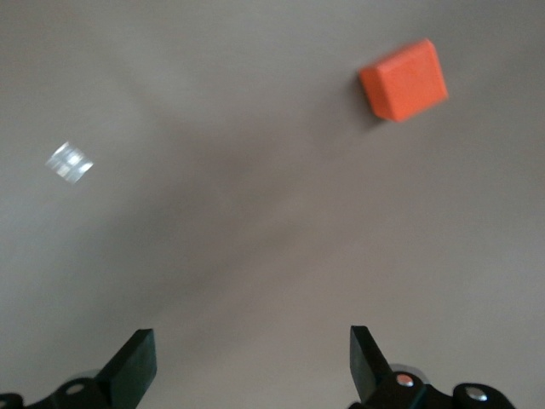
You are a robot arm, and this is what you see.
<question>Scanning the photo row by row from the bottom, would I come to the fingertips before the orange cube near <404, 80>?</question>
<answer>Yes.</answer>
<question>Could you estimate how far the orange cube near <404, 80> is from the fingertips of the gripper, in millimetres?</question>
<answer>Roughly 232 mm.</answer>
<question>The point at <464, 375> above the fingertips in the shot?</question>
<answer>No.</answer>
